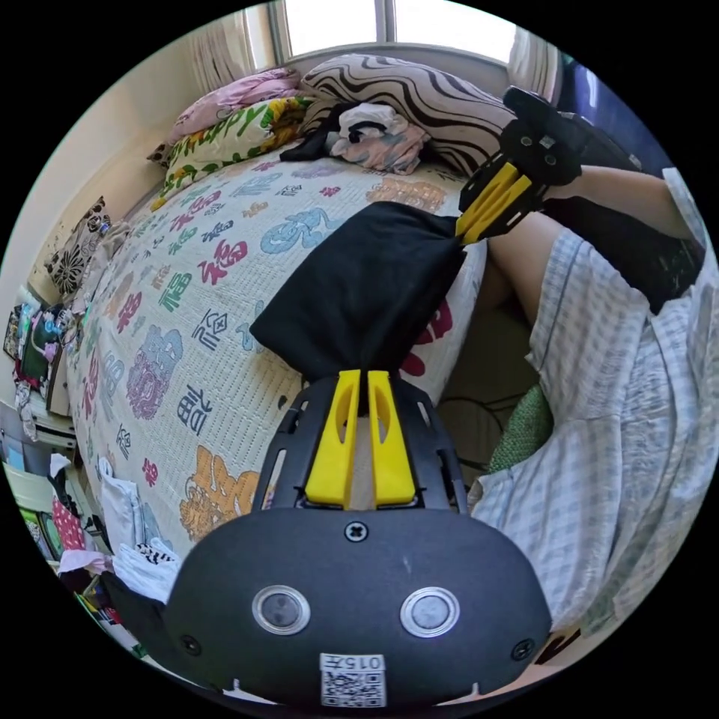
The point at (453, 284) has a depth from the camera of 32.4cm.
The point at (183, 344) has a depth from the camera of 29.6cm.
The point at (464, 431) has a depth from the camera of 74.9cm.
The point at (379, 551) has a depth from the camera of 4.1cm.
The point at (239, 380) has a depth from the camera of 27.4cm.
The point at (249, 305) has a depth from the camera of 31.0cm.
